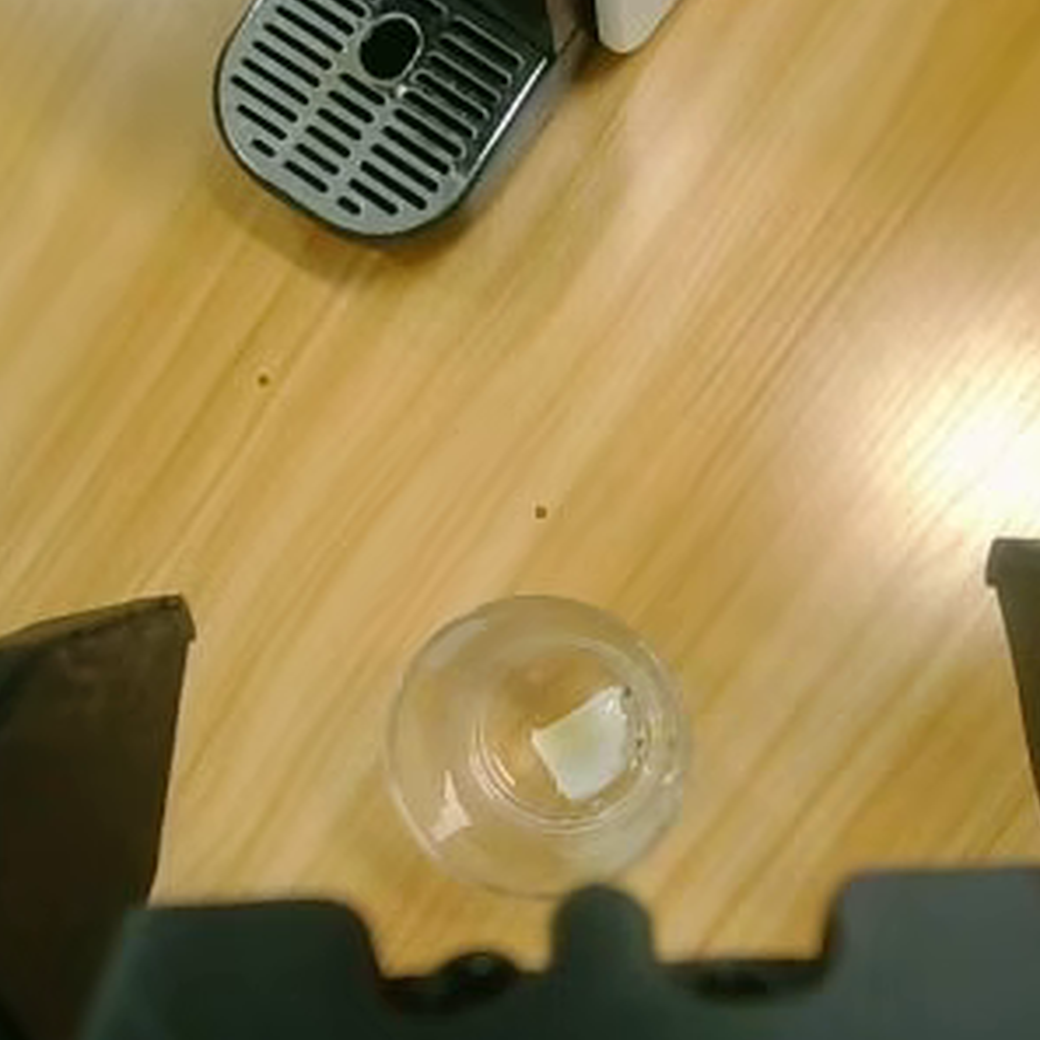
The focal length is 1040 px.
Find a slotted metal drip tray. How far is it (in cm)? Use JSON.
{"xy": [365, 92], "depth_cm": 29.9}
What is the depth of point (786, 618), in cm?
31.7
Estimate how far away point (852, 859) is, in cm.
31.6
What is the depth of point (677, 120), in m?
0.32
